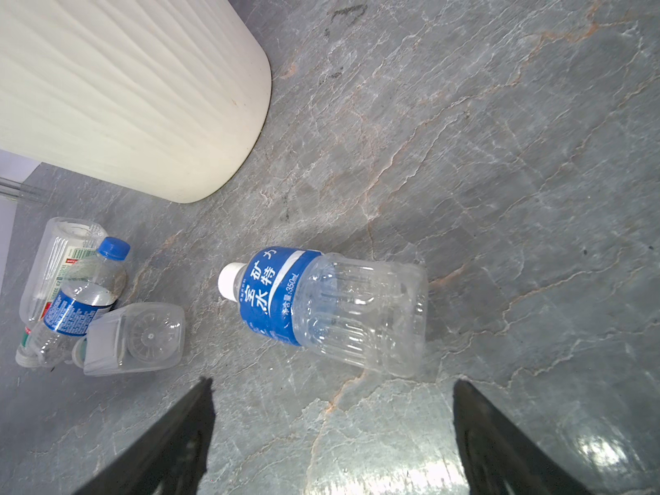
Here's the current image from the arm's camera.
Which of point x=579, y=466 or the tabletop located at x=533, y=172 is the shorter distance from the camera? point x=579, y=466
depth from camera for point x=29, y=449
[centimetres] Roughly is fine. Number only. 42
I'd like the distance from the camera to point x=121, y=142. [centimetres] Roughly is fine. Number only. 23
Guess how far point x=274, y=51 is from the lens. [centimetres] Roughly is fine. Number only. 33
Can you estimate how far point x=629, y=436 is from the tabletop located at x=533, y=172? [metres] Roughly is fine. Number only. 0.14
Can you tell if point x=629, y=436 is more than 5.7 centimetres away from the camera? yes
